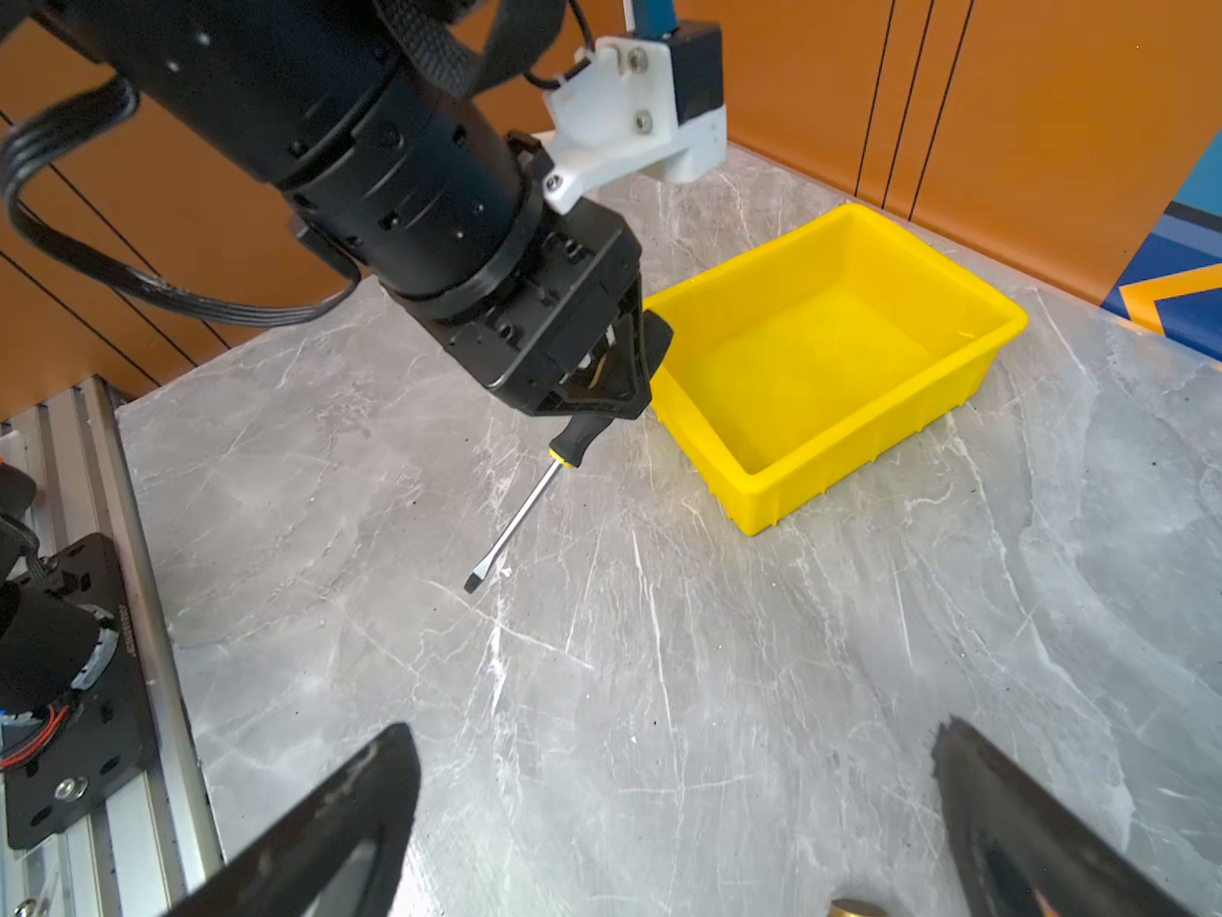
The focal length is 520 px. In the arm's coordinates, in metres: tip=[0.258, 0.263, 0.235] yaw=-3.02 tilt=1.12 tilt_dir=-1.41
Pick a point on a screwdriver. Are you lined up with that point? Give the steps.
Screwdriver: pixel (566, 441)
Where the gripper would land if it went straight down: (708, 831)
Error right in the image: about -0.058 m
Error up in the image: about 0.138 m
Image right, in the arm's axes = (cos(yaw), sin(yaw)) = (cos(-3.02), sin(-3.02)) = (-0.993, -0.121)
Image up, in the arm's axes = (-sin(yaw), cos(yaw)) = (0.121, -0.993)
Move = error right * image right + error up * image up = -0.058 * (-0.993, -0.121) + 0.138 * (0.121, -0.993) = (0.074, -0.130) m
Target = tip + move = (0.258, 0.263) + (0.074, -0.130) = (0.332, 0.133) m
Distance to move = sqrt(0.074^2 + (-0.130)^2) = 0.150 m
Lined up (within 0.02 m)? 0.150 >= 0.02, so no
